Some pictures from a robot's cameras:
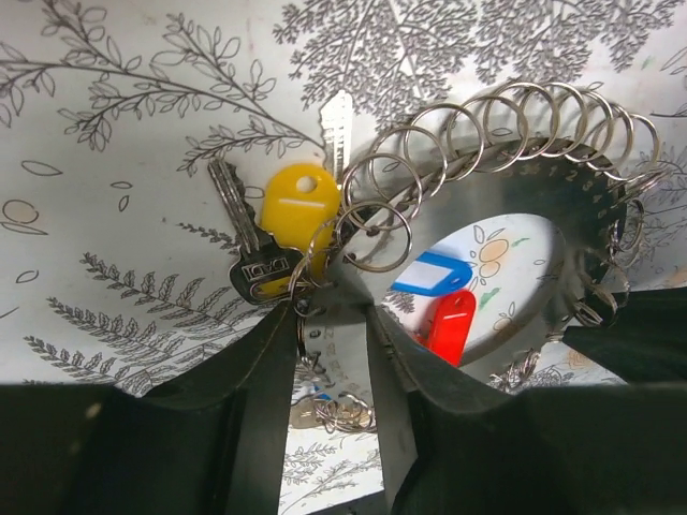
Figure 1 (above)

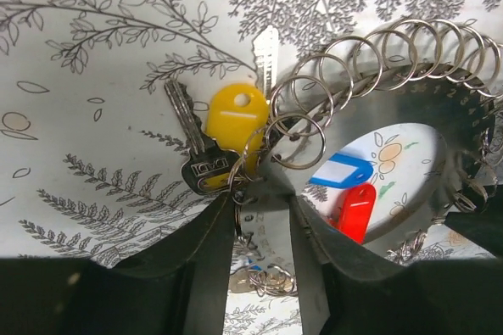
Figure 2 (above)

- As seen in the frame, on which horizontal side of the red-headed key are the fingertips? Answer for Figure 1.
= left
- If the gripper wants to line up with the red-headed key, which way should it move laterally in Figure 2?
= right
